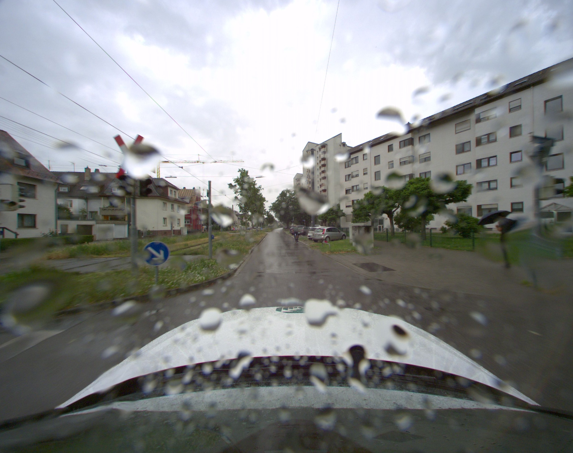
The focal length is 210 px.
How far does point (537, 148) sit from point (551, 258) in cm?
572

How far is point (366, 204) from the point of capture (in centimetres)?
2149

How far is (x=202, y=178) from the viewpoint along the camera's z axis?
5517mm

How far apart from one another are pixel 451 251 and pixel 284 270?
8.70 m

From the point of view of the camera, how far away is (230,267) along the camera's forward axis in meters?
7.27

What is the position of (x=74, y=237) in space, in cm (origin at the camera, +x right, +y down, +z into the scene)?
(-2102, 122, 2083)

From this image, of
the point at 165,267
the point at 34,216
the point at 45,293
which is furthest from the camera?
the point at 34,216

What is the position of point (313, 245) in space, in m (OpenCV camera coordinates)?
(1.79, 1.55, 16.87)

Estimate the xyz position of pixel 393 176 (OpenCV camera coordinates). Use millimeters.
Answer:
(16912, -7846, 35068)

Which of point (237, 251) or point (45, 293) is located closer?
point (45, 293)

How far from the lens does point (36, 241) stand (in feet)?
58.6

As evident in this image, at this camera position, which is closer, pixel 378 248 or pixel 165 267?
pixel 165 267

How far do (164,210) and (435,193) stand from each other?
4025cm

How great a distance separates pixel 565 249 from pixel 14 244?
33625 millimetres

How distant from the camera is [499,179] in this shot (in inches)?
956

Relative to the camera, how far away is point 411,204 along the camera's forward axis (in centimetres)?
1690

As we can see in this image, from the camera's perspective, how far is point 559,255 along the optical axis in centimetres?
860

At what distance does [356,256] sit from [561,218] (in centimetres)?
2526

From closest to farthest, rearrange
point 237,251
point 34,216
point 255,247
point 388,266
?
1. point 388,266
2. point 237,251
3. point 255,247
4. point 34,216

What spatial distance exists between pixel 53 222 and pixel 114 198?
15321 millimetres

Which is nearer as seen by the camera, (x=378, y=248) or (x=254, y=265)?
(x=254, y=265)

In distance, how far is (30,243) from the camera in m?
17.9

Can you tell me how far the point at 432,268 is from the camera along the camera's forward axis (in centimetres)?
732
